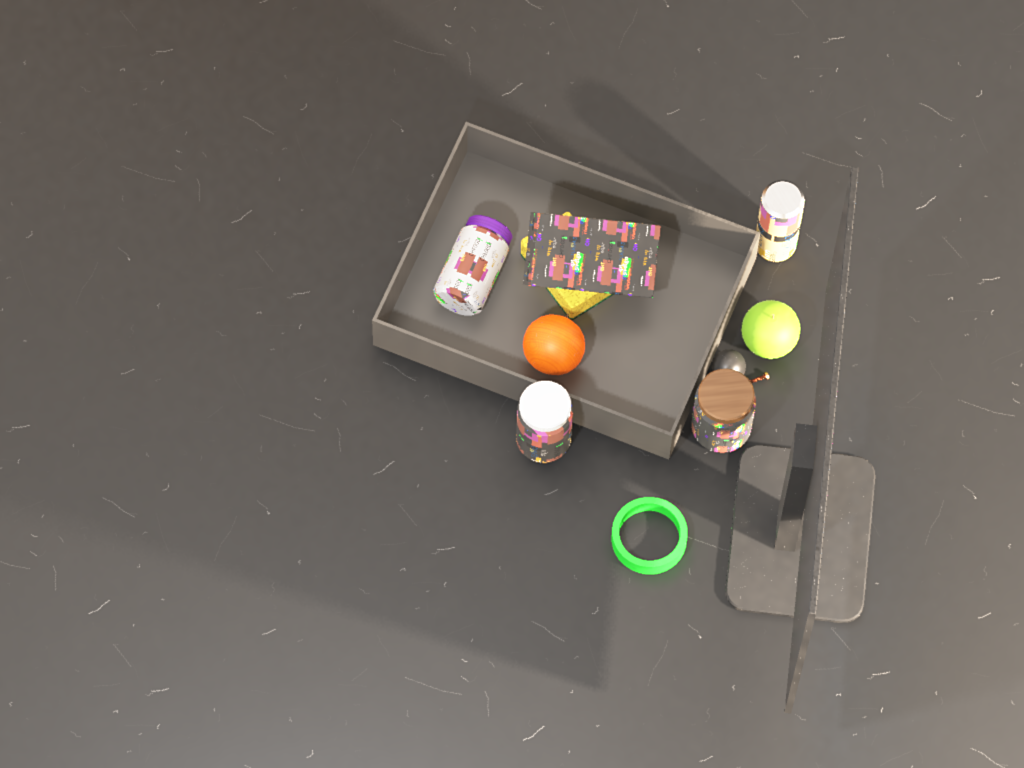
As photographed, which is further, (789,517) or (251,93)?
(251,93)

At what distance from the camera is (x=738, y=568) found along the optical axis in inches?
190.96

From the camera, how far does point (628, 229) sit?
4.929 meters

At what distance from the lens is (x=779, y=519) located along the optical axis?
480.5 centimetres

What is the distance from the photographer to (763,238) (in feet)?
16.335

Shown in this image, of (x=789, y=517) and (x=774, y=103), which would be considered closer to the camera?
(x=789, y=517)

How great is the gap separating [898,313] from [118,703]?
109.6 centimetres

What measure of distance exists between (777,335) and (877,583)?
333 millimetres

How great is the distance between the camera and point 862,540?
4867mm

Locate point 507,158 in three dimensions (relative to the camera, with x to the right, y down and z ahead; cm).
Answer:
(-0.6, -28.8, 505.2)

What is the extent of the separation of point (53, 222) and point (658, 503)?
0.857 metres

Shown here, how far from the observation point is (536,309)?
4.992m

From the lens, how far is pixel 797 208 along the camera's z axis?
16.104ft

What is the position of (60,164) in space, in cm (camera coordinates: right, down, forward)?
(-57.8, -28.1, 506.6)

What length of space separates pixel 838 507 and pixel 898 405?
0.536 feet

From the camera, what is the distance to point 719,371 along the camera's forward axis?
15.921ft
